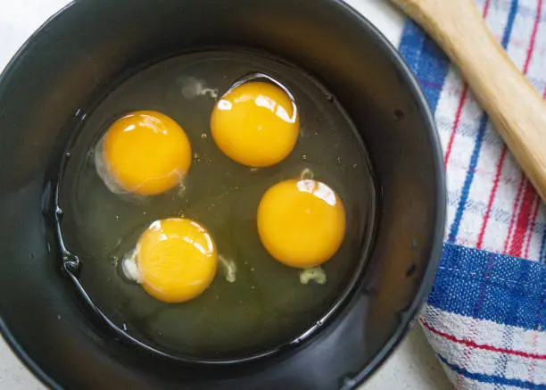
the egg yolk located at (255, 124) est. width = 3.9 cm
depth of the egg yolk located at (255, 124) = 38.2 cm
